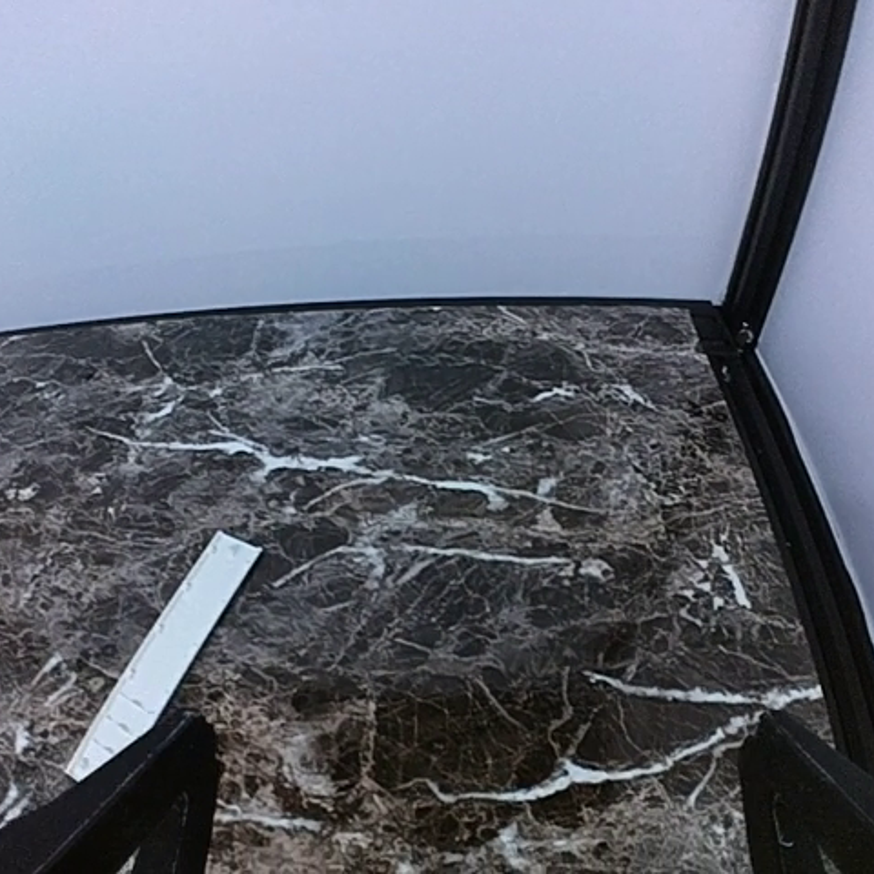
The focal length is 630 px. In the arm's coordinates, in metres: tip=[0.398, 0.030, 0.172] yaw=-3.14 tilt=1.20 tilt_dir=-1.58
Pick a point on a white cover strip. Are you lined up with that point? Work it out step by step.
White cover strip: at (192, 614)
Where the gripper would land, going straight down: (477, 848)
Error right in the image ≈ -0.140 m
Error up in the image ≈ 0.100 m
Image right, in the arm's axes = (cos(yaw), sin(yaw)) = (cos(-3.14), sin(-3.14)) = (-1.000, -0.002)
Image up, in the arm's axes = (-sin(yaw), cos(yaw)) = (0.002, -1.000)
Move = error right × image right + error up × image up = -0.140 × (-1.000, -0.002) + 0.100 × (0.002, -1.000) = (0.140, -0.100) m
Goal = tip + move = (0.398, 0.030) + (0.140, -0.100) = (0.538, -0.070) m
Length of the move = √(0.140² + (-0.100)²) = 0.172 m
Lined up (within 0.02 m)? 0.172 ≥ 0.02, so no
